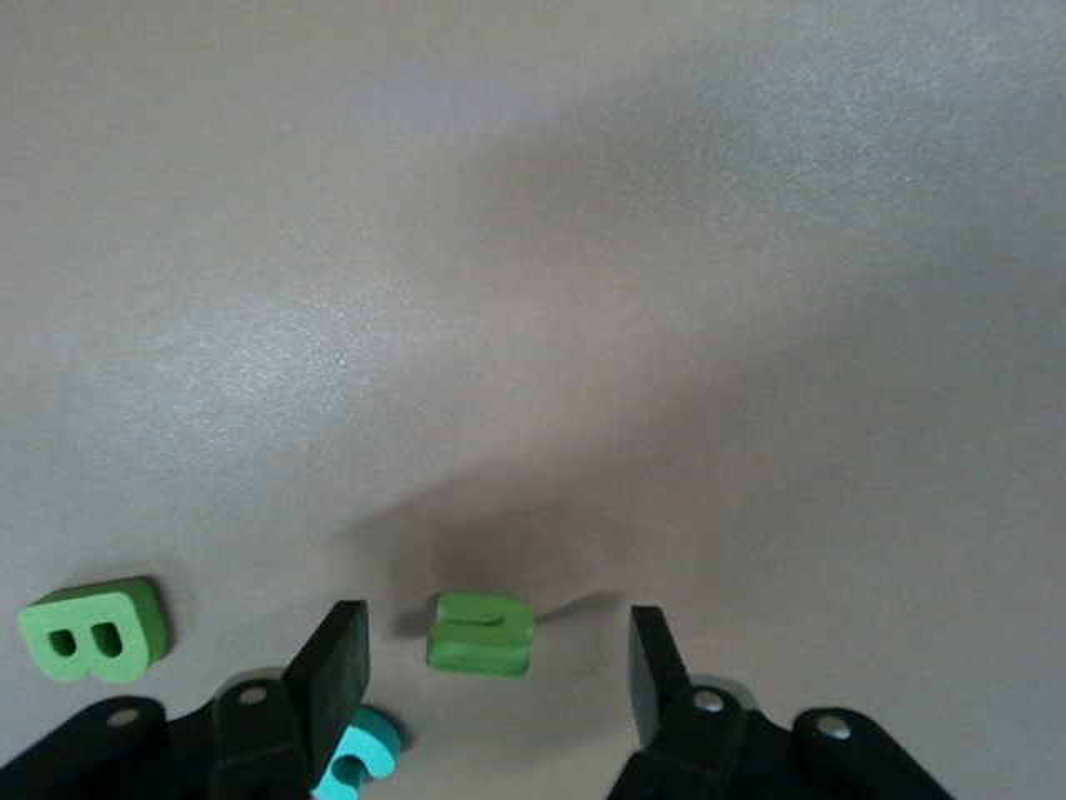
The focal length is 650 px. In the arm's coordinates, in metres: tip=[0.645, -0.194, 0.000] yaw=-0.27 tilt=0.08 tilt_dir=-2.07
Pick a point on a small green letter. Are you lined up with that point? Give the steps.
Small green letter: pixel (480, 634)
Going straight down, the gripper lands at: (497, 651)
Gap right in the picture: about -0.003 m
Gap up in the picture: about 0.010 m
Picture right, in the arm's axes = (cos(yaw), sin(yaw)) = (cos(-0.27), sin(-0.27)) = (0.964, -0.267)
Picture up, in the arm's axes = (-sin(yaw), cos(yaw)) = (0.267, 0.964)
Move = gap right * picture right + gap up * picture up = -0.003 * (0.964, -0.267) + 0.010 * (0.267, 0.964) = (0.000, 0.010) m
New position = tip + move = (0.645, -0.194) + (0.000, 0.010) = (0.645, -0.184) m
Distance to move = sqrt(0.000^2 + 0.010^2) = 0.010 m
Lined up (within 0.02 m)? 0.010 < 0.02, so yes
